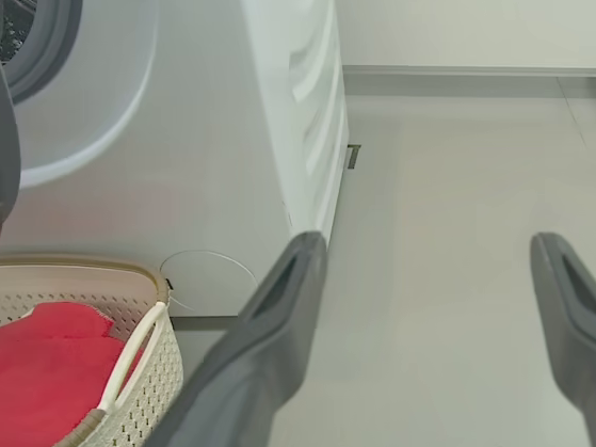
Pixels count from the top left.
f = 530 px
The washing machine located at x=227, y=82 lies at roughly 43.3 cm from the camera.
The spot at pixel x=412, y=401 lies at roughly 53.9 cm from the camera.
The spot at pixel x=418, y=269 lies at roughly 68.6 cm from the camera.
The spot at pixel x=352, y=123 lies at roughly 100.9 cm from the camera.
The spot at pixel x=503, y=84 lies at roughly 107.6 cm from the camera.
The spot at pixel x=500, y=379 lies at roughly 54.2 cm from the camera.
